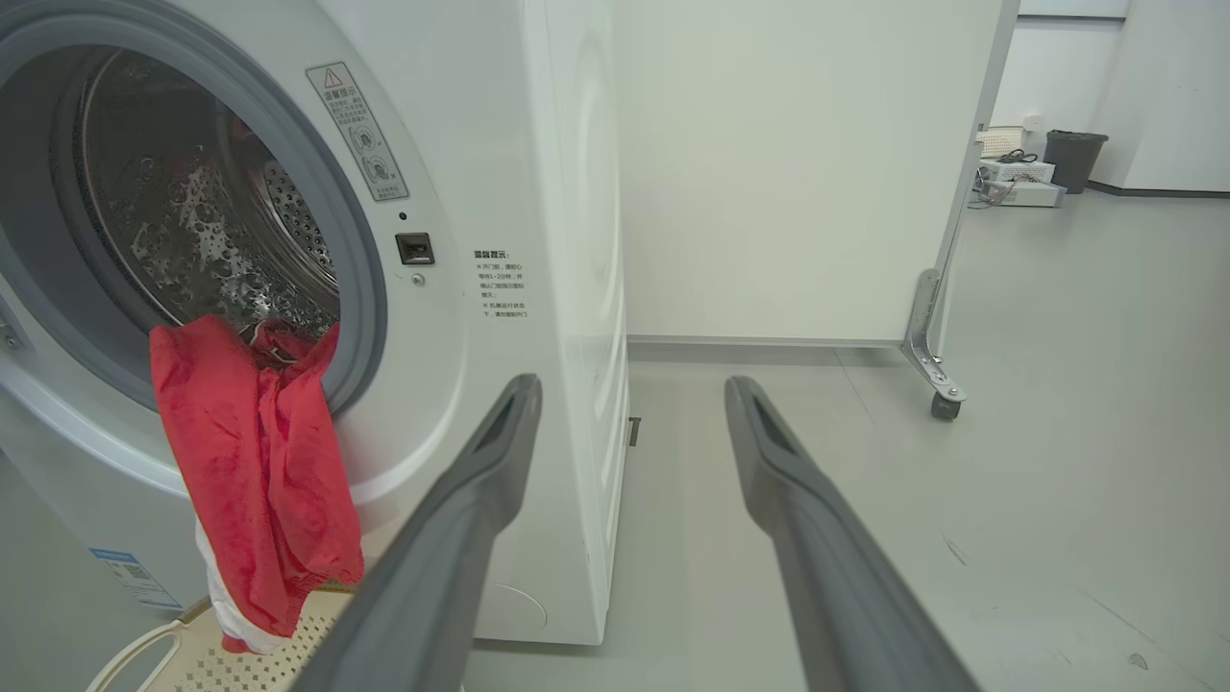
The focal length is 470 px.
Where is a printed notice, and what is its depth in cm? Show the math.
Pixel: (502, 272)
Edge pixels: (497, 251), (504, 319)
Size in pixels = sqrt((504 - 497)^2 + (319 - 251)^2) = 68 px
True size: about 4.3 cm
Distance from the camera = focal length * true size / size in pixels = 470 * 4.3 / 68 = 29.7 cm
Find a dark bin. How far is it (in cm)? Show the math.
Pixel: (1073, 147)
Edge pixels: (1044, 156), (1092, 165)
Size in pixels = sqrt((1092 - 1044)^2 + (165 - 156)^2) = 49 px
True size: about 31.9 cm
Distance from the camera = focal length * true size / size in pixels = 470 * 31.9 / 49 = 306.0 cm
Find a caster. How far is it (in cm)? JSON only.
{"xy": [946, 409], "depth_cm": 88.3}
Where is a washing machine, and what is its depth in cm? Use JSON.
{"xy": [313, 164], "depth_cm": 27.5}
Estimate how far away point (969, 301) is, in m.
1.39
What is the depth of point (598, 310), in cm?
48.7
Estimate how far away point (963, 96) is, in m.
0.77
